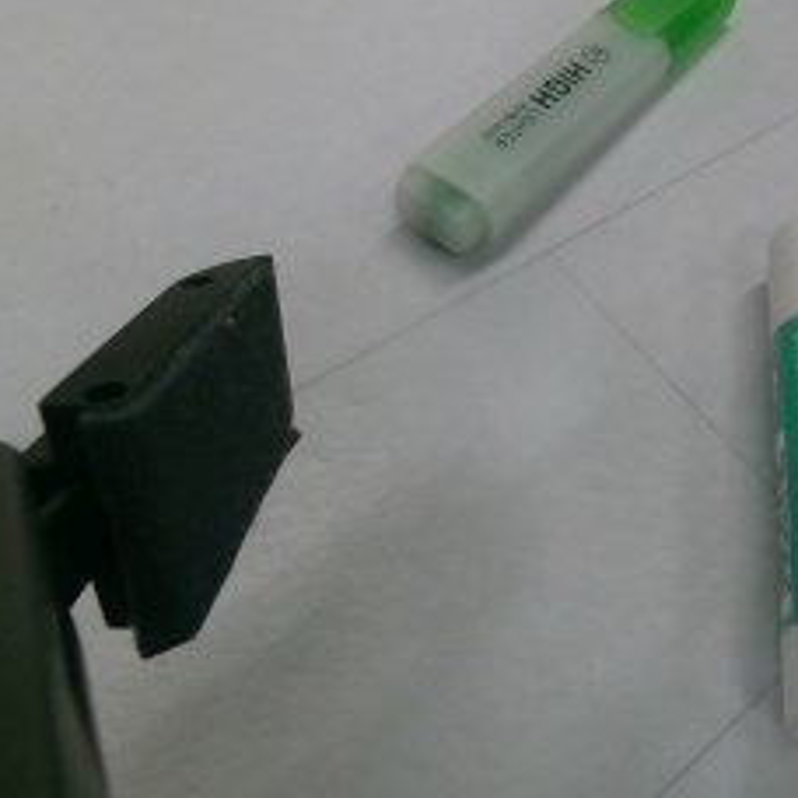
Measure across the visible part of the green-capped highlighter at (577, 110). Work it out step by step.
Physical span ~ 2.4 cm
Endpoints: (537, 63), (603, 140)
Apparent span = sqrt((603 - 537)**2 + (140 - 63)**2) = 101 px
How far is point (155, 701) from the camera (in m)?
0.12
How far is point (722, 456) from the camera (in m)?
0.15
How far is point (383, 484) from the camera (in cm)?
13.8
